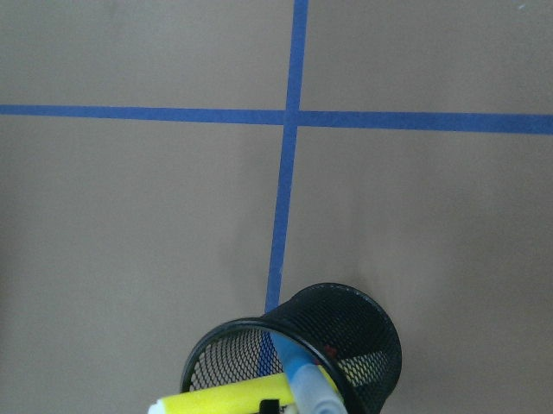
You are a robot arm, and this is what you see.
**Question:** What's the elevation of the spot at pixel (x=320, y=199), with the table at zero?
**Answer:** 0.0 centimetres.

